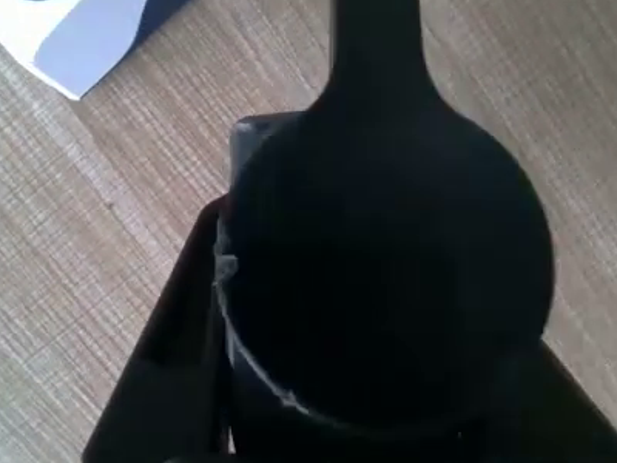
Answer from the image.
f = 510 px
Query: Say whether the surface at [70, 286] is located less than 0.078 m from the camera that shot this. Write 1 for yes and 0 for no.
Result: 0
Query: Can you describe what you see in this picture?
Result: A dark, rounded shape with a handle-like part fills the middle of the view, above a light brown surface with part of a white and blue item in the top left corner.
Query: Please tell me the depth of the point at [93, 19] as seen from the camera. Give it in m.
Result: 0.130
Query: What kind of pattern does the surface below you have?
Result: It has fine, crossing streaks that look like a woven or wood-grain texture.
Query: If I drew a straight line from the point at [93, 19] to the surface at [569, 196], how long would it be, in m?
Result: 0.173
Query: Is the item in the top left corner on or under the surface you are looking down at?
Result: On
